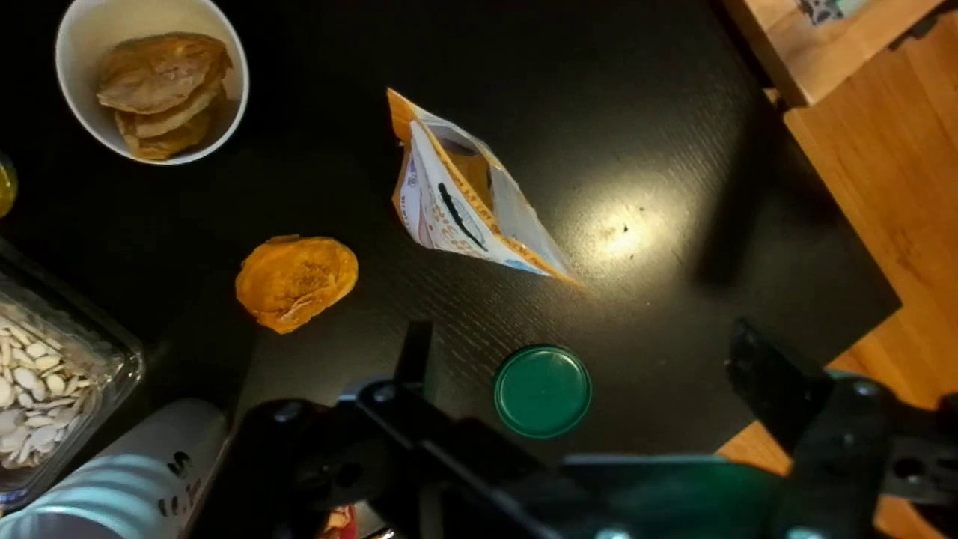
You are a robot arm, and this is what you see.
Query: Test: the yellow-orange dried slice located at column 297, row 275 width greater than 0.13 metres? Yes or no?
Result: No.
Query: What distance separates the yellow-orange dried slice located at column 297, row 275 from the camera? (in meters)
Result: 0.449 metres.
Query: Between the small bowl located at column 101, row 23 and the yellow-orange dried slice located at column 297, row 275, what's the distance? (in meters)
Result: 0.212 metres.
